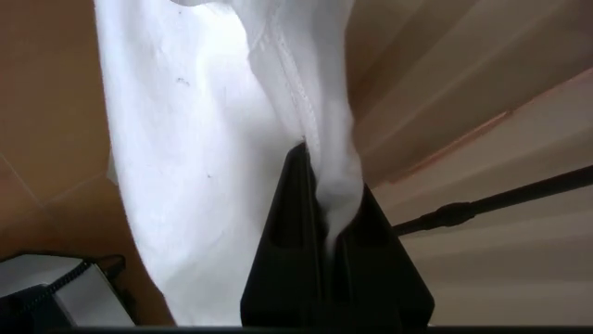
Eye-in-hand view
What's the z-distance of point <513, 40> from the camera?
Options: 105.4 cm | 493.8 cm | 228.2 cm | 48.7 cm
48.7 cm
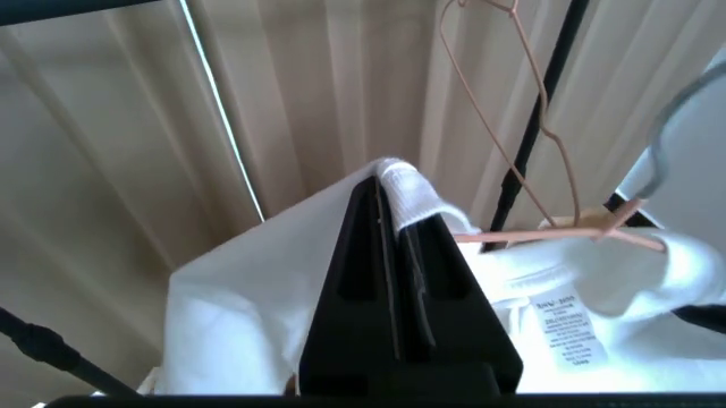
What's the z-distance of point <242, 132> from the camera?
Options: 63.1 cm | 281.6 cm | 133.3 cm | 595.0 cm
63.1 cm
